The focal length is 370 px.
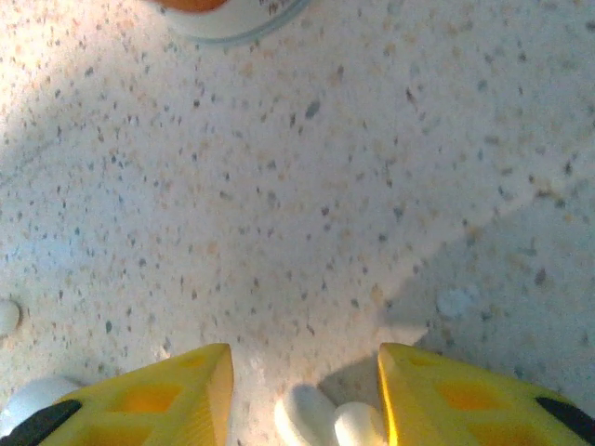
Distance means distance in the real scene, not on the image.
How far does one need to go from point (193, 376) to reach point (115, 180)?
0.090 m

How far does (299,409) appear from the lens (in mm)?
96

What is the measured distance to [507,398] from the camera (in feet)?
0.207

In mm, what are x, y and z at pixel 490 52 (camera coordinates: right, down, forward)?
(46, -42, 87)

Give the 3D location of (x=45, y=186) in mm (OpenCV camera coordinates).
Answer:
(-104, -17, 148)

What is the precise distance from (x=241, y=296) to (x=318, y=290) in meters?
0.025

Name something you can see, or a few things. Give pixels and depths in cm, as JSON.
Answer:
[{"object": "small white earbud", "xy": [330, 421], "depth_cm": 9.5}]

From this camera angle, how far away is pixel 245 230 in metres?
0.111

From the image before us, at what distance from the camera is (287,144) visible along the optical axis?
0.107 metres

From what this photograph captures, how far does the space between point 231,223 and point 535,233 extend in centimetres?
8.1

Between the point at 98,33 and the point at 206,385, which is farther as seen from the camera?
the point at 98,33

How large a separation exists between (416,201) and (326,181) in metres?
0.025

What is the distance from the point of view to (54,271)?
144 millimetres

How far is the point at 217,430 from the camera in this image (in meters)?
0.078

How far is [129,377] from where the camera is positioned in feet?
0.235

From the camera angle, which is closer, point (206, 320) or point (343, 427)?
point (343, 427)

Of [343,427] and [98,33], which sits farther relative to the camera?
[98,33]

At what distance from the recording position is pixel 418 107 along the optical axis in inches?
3.67
